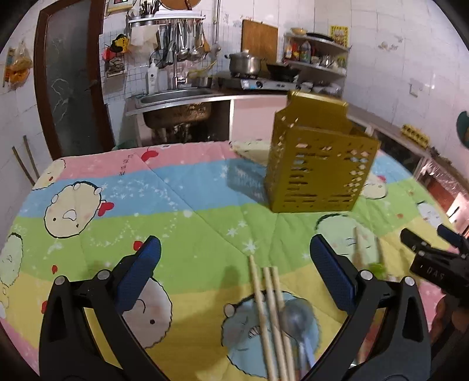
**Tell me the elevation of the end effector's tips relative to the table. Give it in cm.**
7.9 cm.

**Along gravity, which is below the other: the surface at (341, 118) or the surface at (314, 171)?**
The surface at (314, 171).

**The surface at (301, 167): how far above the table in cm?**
7.1 cm.

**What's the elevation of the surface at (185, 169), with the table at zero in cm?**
0.0 cm.

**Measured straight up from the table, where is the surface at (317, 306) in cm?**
0.0 cm.

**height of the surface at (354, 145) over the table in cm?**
11.1 cm.

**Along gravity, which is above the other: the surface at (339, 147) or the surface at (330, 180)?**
The surface at (339, 147).

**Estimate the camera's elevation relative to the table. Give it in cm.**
19.0 cm.

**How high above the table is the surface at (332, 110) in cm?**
13.4 cm.

